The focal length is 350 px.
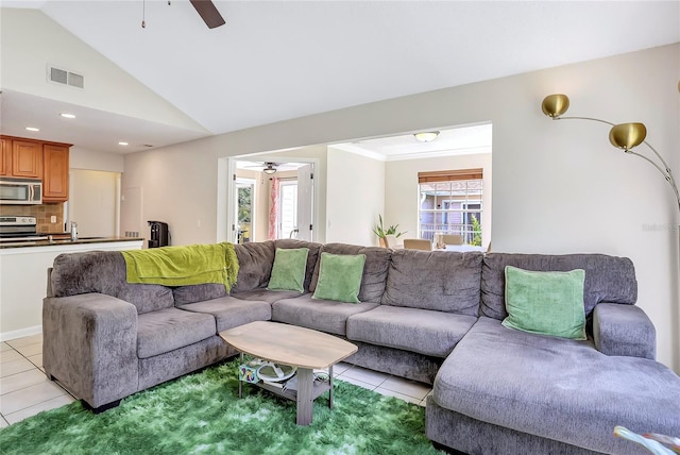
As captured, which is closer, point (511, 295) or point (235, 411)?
point (235, 411)

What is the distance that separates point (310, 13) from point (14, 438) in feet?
11.0

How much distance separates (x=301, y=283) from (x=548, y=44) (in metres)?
2.93

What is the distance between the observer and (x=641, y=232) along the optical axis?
8.55 feet

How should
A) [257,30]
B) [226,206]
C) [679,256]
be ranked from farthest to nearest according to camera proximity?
1. [226,206]
2. [257,30]
3. [679,256]

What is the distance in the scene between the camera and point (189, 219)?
221 inches

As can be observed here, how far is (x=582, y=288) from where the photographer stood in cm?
238

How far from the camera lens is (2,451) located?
176cm

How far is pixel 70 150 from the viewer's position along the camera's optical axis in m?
6.09

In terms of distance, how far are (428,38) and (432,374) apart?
2.54 metres

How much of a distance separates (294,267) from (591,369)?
2.62m

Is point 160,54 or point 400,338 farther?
point 160,54

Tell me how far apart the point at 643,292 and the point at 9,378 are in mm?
4681

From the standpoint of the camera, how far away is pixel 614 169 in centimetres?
268

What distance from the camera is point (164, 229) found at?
5867mm

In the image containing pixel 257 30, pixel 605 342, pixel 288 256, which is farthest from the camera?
pixel 288 256

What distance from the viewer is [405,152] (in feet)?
22.8

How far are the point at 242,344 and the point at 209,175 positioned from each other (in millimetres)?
3729

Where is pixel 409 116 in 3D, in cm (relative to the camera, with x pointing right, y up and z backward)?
(70, 111, -353)

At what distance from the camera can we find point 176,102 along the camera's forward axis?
14.8 feet

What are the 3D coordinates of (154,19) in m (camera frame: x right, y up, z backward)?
(-1.70, 1.91, -3.25)

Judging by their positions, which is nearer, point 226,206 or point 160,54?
point 160,54

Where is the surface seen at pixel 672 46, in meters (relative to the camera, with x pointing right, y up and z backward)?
(2.35, 1.28, -2.50)
